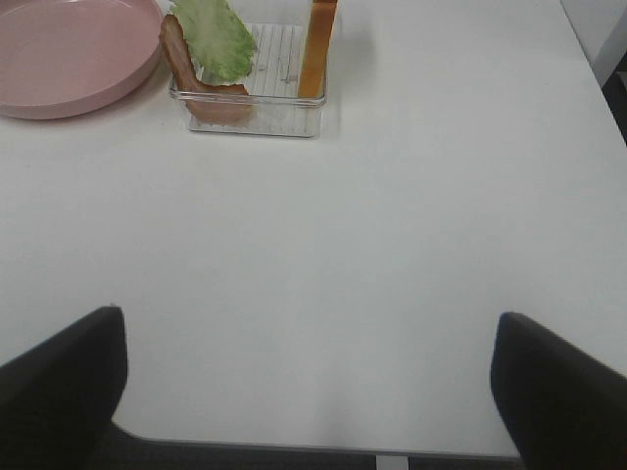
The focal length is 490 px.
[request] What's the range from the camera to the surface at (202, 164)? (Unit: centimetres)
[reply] The surface at (202, 164) appears at a camera distance of 42.4 centimeters.
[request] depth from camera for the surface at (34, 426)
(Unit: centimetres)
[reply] The surface at (34, 426) is at a depth of 8.2 centimeters.
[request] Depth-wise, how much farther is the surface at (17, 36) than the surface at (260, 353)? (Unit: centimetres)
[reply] The depth gap between the surface at (260, 353) and the farther surface at (17, 36) is 17.3 centimeters.
